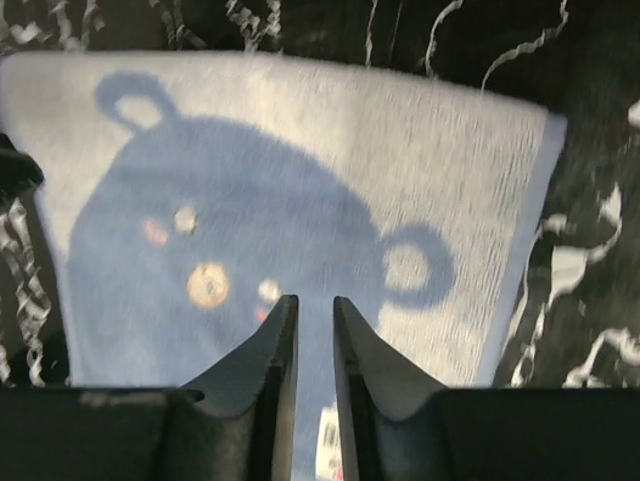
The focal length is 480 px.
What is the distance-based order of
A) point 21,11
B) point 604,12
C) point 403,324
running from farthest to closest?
point 21,11, point 403,324, point 604,12

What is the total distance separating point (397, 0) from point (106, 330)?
0.814 ft

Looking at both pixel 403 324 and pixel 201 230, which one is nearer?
pixel 403 324

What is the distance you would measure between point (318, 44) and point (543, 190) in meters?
0.108

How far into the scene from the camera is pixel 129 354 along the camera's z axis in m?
0.297

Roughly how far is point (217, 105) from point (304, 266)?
0.084 metres

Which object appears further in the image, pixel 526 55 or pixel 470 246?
pixel 470 246

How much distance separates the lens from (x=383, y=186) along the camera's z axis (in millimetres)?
207

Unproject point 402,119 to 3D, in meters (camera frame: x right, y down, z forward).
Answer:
(0.033, -0.049, 0.194)

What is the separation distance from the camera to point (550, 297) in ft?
0.649

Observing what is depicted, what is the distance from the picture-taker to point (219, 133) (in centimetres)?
21.9

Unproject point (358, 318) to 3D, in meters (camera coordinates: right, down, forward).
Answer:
(0.010, 0.020, 0.122)

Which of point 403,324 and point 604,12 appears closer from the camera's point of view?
point 604,12

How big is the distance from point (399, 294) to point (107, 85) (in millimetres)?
173

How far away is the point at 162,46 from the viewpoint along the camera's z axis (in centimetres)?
22.2

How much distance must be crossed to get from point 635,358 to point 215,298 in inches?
7.74

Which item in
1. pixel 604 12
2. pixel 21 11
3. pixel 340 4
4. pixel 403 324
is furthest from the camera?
pixel 21 11

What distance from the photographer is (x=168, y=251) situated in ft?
0.837

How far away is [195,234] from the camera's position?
24.7cm

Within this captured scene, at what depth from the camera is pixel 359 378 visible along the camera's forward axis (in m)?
0.084

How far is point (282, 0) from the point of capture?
0.196 metres

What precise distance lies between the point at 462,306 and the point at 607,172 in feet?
0.256

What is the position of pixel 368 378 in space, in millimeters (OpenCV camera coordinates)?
(8, 24, 84)
